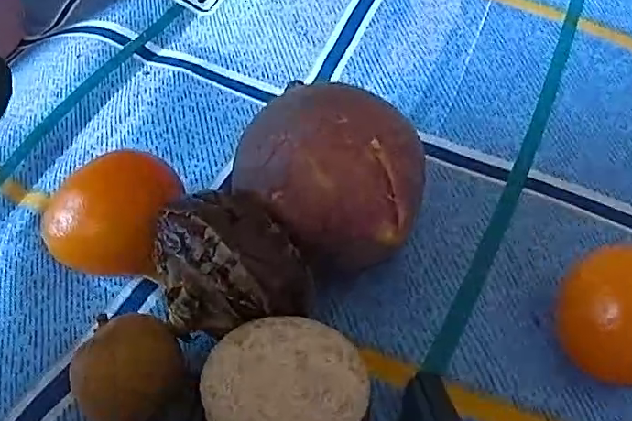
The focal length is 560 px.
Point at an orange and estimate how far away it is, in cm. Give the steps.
Pixel: (108, 211)
Edge pixels: (87, 275), (130, 149)
Apparent size = √((130 − 87)² + (275 − 149)²) = 133 px
Real size ≈ 3.5 cm
Depth = focal length × real size ÷ apparent size = 560 × 3.5 ÷ 133 = 14.7 cm
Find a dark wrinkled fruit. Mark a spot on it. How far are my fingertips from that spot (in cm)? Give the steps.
Where the fingertips would meet: at (310, 396), depth ≈ 12.9 cm
Dark wrinkled fruit: at (231, 262), depth ≈ 11.4 cm
Ahead = object depth − fingertip depth = 11.4 − 12.9 = -1.5 cm
Right of the fingertips ≈ -1.6 cm
Down from the fingertips ≈ -3.2 cm
Total distance = √(ahead² + right² + down²) = √((-1.5)² + (-1.6)² + (-3.2)²) = 3.9 cm
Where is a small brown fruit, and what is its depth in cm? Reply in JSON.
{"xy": [127, 372], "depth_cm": 11.0}
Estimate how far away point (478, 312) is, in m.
0.14
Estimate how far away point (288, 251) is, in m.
0.12
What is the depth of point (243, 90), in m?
0.20
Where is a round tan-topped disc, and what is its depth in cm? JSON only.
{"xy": [287, 402], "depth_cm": 9.9}
